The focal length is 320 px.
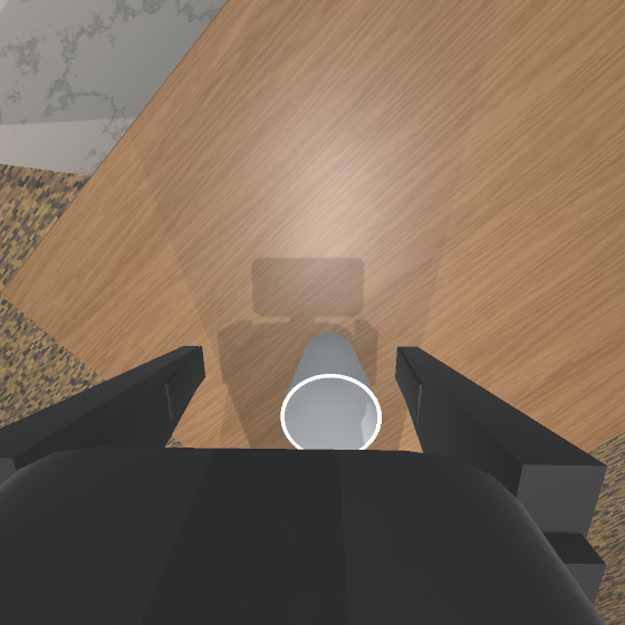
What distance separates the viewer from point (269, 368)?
0.365 m

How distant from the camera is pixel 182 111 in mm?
289

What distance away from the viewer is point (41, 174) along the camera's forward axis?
1.170 metres

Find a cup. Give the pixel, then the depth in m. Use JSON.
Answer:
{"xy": [330, 400], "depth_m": 0.325}

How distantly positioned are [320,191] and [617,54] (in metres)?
0.262

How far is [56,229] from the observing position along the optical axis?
1.069 feet

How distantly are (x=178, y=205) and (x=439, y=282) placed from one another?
0.881 feet

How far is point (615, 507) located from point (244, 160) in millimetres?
2201

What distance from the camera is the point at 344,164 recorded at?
29.7 cm

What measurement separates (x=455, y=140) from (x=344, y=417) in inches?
10.55

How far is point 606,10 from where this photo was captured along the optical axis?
256 mm

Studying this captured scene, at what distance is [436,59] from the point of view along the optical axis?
0.886ft

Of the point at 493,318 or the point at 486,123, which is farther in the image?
the point at 493,318

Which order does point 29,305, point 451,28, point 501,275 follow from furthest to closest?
point 29,305, point 501,275, point 451,28

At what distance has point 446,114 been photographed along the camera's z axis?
11.10 inches

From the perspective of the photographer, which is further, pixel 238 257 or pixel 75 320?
pixel 75 320

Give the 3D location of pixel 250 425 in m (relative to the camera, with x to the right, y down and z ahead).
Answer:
(-0.074, 0.136, 0.389)

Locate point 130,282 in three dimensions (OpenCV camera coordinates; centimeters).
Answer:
(-19.1, -3.1, 34.0)
